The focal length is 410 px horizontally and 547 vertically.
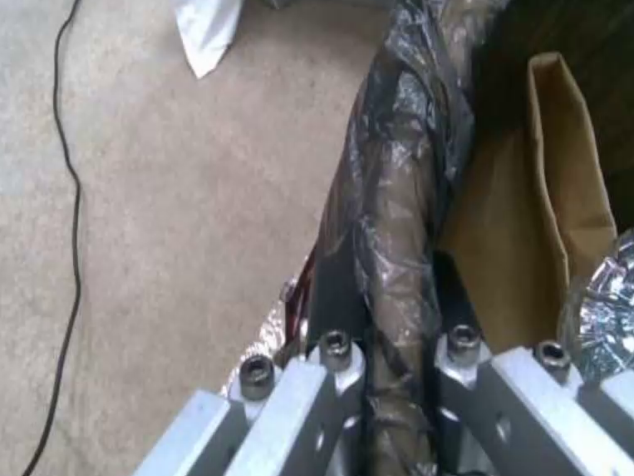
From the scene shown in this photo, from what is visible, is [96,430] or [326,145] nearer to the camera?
[96,430]

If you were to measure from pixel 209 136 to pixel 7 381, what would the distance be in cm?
39.4

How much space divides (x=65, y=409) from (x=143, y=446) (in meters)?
0.117

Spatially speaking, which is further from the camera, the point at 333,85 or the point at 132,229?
the point at 333,85

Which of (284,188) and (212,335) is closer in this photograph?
(212,335)

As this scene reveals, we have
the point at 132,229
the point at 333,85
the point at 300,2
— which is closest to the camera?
the point at 132,229

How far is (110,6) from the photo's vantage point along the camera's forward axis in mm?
943

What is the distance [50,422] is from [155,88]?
18.87 inches

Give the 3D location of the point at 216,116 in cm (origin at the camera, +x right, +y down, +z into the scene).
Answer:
(-18.4, -16.8, 75.1)

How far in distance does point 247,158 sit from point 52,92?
17.16 inches

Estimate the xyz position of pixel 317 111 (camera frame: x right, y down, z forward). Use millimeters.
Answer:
(2, -173, 735)

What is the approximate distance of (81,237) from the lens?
65.4 centimetres

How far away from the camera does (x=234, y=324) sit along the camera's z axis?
56.3 centimetres

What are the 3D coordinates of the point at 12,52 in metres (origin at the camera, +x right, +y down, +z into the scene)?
(-0.651, -0.297, 0.890)

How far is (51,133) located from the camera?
2.518ft

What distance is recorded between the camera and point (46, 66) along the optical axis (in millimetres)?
860

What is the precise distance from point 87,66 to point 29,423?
55.6 centimetres

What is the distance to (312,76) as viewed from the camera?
2.553 feet

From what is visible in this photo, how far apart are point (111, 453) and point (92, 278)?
20.9 centimetres

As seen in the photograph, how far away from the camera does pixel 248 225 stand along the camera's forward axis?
2.088 feet

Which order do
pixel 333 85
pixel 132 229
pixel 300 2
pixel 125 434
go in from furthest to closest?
1. pixel 300 2
2. pixel 333 85
3. pixel 132 229
4. pixel 125 434

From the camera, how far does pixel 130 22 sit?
91.0 centimetres

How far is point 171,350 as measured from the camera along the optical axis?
1.822ft
